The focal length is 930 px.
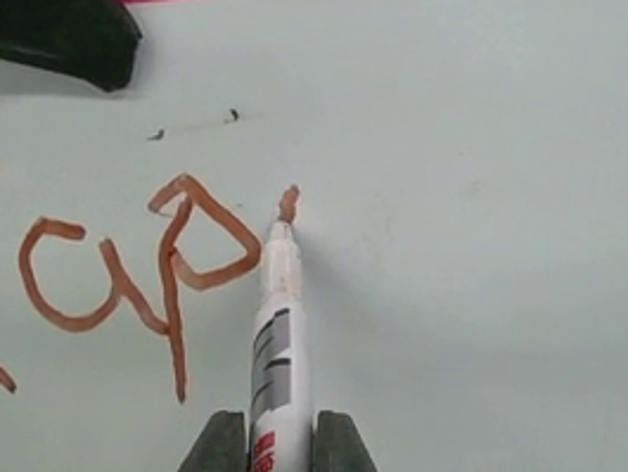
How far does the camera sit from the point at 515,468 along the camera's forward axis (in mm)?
204

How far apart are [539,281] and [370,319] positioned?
0.04m

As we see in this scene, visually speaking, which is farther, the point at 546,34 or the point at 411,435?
the point at 411,435

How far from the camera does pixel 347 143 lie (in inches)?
7.29

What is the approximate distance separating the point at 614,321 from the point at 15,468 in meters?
0.14

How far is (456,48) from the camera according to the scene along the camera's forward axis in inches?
6.95

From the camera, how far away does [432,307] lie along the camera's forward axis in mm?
194

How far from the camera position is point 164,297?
0.20 meters

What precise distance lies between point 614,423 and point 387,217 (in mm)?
68

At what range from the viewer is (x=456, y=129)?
0.18 m

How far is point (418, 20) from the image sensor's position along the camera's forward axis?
17.5 cm

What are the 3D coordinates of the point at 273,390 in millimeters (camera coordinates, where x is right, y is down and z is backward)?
(-6, 25, -147)

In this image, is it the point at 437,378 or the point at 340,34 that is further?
the point at 437,378

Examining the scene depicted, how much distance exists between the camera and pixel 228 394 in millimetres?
207

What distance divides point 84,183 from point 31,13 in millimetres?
37

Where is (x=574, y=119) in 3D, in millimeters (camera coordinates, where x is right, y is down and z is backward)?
(50, -22, -178)

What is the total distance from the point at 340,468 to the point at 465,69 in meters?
0.09

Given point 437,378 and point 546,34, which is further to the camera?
point 437,378

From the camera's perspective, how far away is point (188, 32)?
18.1cm

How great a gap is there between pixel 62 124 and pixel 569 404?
121 mm

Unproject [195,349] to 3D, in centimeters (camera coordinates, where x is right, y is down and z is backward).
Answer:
(-2.6, 2.5, -20.4)
